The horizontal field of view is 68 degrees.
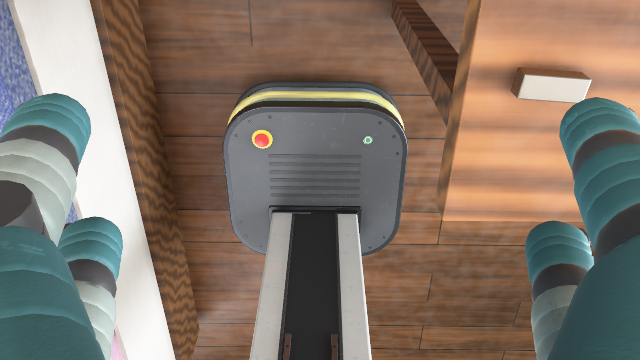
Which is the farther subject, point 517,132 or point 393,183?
point 393,183

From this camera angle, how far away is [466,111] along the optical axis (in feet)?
1.472

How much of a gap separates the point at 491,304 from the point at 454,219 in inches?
52.71

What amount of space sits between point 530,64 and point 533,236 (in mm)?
340

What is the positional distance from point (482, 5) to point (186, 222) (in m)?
1.290

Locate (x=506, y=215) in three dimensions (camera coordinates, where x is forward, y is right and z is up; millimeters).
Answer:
(512, 202, -38)

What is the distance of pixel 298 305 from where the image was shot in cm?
91.3

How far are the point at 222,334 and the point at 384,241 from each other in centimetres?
88.8

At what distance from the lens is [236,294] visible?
1689 millimetres

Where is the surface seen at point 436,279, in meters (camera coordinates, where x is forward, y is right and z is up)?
(1.641, 0.404, -0.345)

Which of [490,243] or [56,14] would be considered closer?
[56,14]

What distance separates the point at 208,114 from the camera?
1322 mm

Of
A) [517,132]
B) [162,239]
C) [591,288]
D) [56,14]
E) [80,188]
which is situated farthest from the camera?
[162,239]

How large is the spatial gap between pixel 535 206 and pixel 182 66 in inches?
39.68

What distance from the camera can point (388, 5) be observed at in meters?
1.164

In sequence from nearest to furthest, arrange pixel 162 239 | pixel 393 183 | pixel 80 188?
1. pixel 80 188
2. pixel 393 183
3. pixel 162 239

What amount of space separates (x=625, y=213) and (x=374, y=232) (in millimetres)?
1162

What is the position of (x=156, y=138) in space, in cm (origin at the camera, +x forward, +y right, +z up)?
(125.9, -43.5, 11.1)

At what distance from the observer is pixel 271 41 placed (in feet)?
3.980

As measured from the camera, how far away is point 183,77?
126.6 cm

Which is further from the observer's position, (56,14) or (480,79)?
(56,14)

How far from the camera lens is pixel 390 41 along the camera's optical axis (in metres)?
1.210

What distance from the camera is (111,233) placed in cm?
13.2
